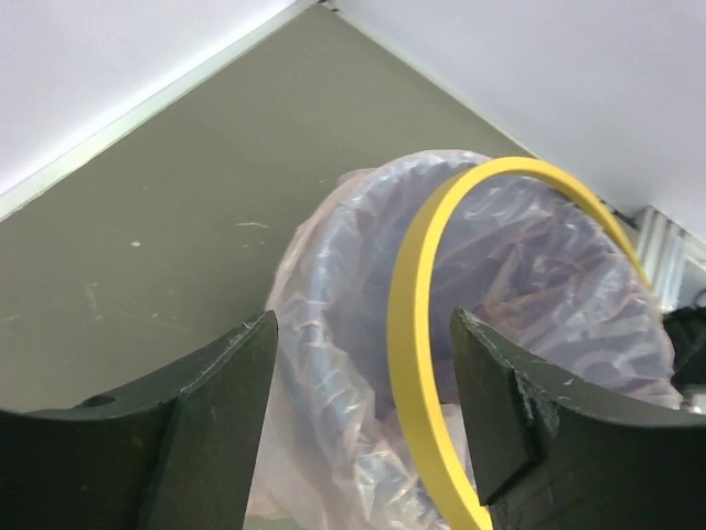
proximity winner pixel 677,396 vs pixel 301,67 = pixel 677,396
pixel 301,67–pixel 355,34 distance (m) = 0.147
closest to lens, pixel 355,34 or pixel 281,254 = pixel 281,254
